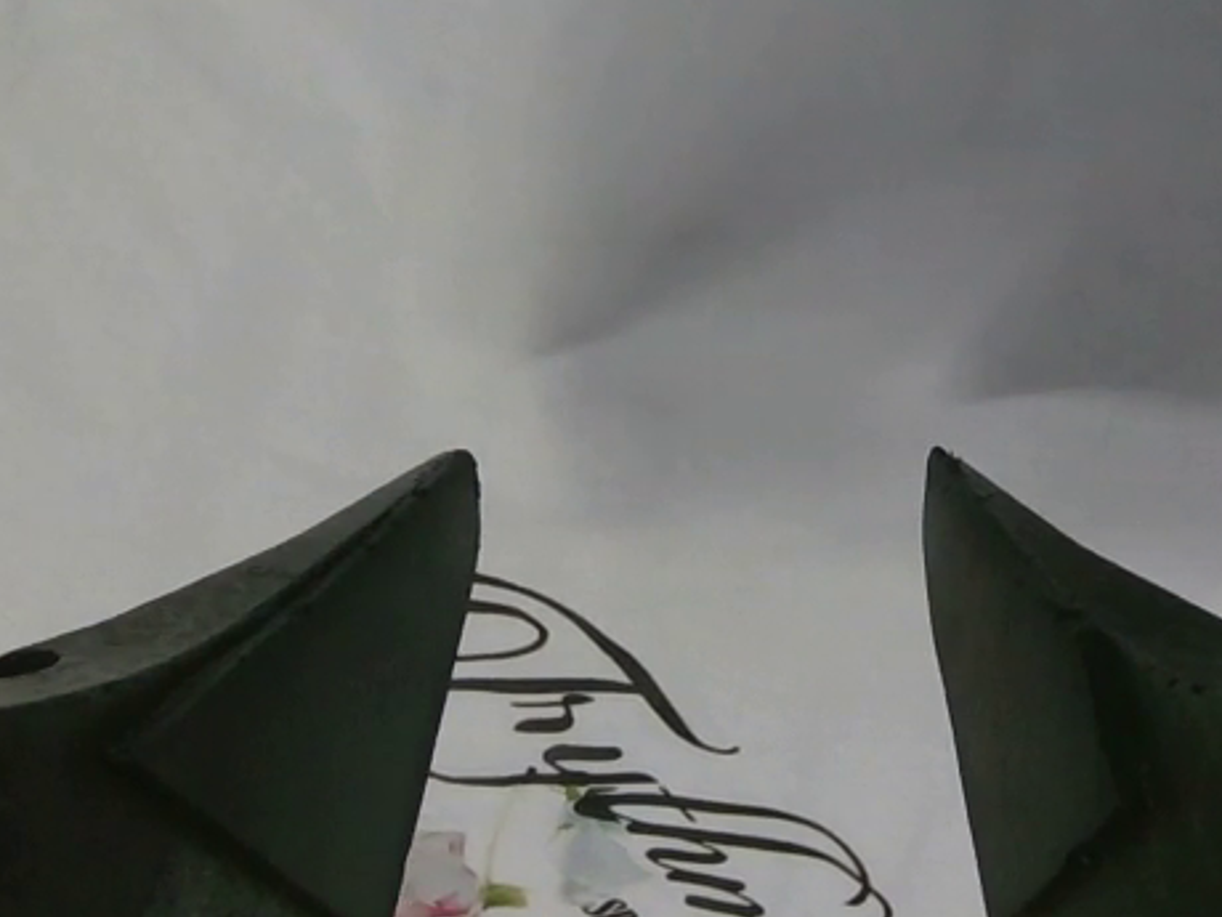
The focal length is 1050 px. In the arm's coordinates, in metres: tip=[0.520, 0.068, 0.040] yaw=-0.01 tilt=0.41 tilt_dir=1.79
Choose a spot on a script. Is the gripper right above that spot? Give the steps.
Script: pixel (692, 804)
Going straight down, the gripper lands at: (715, 397)
Offset right in the picture ~ -0.007 m
Offset up in the picture ~ -0.100 m
Picture right, in the arm's axes = (cos(yaw), sin(yaw)) = (cos(-0.01), sin(-0.01)) = (1.000, -0.010)
Picture up, in the arm's axes = (-sin(yaw), cos(yaw)) = (0.010, 1.000)
Move = offset right * picture right + offset up * picture up = -0.007 * (1.000, -0.010) + (-0.100) * (0.010, 1.000) = (-0.008, -0.100) m
New position = tip + move = (0.520, 0.068) + (-0.008, -0.100) = (0.512, -0.032) m
Length of the move = sqrt((-0.008)**2 + (-0.100)**2) = 0.100 m
Lined up (within 0.02 m)? 0.100 >= 0.02, so no
